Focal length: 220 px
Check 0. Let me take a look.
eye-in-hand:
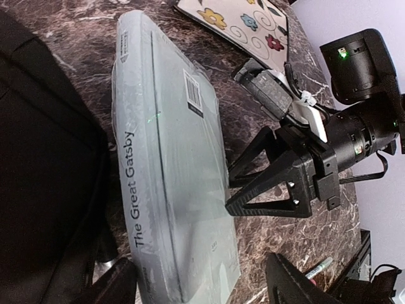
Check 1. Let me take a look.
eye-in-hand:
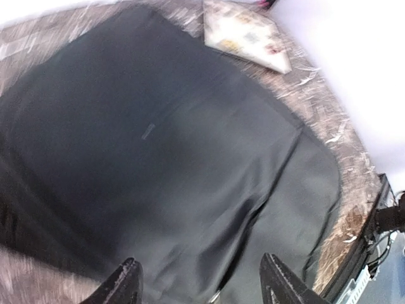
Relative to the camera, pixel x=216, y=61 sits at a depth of 9.7 inches.
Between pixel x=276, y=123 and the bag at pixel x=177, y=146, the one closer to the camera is the bag at pixel x=177, y=146.
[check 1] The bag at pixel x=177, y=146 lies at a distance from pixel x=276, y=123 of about 5.2 inches.
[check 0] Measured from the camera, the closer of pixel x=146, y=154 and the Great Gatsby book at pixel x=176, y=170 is pixel x=146, y=154.
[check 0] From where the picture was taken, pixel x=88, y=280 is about 5.3 inches away.
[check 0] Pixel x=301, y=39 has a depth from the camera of 16.9 inches.
